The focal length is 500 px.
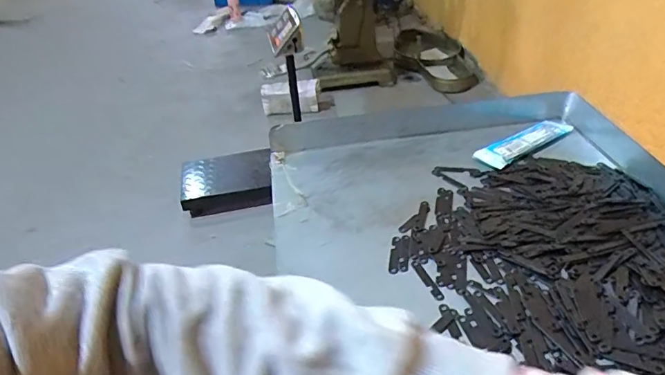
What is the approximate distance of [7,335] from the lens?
0.233m

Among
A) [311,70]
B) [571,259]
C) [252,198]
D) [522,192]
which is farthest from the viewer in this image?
[311,70]

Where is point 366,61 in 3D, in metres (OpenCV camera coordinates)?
(0.174, -0.654, 2.597)

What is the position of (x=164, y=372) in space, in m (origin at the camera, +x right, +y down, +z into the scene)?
(-0.089, 0.098, 0.265)

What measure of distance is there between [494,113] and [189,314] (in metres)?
0.532

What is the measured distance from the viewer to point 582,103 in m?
0.637

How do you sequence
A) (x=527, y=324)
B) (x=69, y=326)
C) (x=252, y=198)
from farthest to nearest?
(x=252, y=198), (x=527, y=324), (x=69, y=326)

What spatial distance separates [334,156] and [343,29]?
6.523 ft

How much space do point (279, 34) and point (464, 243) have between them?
1335mm

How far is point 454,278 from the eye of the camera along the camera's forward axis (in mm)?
443

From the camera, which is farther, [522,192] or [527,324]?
[522,192]

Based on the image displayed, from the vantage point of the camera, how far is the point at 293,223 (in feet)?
1.722

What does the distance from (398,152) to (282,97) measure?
6.127 feet

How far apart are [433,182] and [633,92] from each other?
132.0cm

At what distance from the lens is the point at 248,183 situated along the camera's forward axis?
184.7 cm

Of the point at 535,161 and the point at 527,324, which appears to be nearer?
the point at 527,324

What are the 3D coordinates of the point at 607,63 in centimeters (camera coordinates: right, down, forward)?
(92.6, -41.7, 168.4)

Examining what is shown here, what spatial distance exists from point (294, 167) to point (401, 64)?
232.2 centimetres

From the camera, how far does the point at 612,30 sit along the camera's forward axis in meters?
1.653

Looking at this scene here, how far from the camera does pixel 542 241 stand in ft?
1.526

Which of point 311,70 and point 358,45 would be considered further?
point 311,70

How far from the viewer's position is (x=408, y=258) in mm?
465

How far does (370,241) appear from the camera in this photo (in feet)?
1.626
